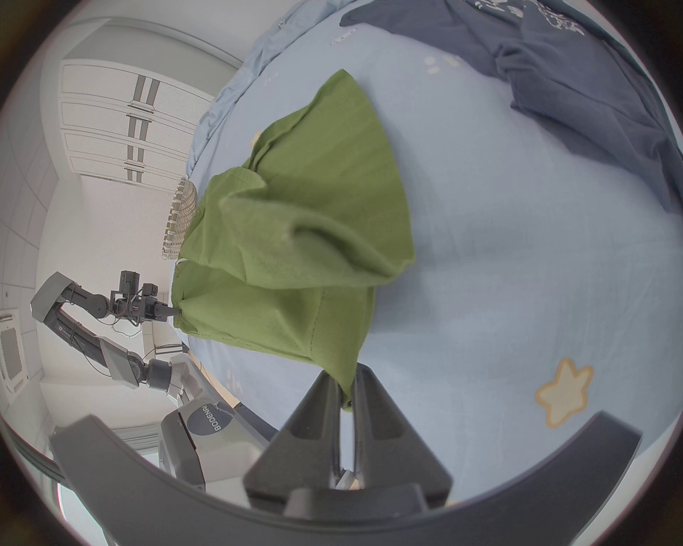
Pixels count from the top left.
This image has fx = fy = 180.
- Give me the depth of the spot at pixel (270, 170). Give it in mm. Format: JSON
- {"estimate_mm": 183}
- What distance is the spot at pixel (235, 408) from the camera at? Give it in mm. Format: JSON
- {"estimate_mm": 231}
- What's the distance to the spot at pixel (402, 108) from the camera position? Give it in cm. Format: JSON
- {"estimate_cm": 10.6}
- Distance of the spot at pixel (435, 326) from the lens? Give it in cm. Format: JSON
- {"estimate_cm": 8.8}
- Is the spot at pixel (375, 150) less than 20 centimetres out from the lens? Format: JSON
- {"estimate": true}
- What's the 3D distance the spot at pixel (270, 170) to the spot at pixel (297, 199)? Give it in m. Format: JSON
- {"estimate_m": 0.074}
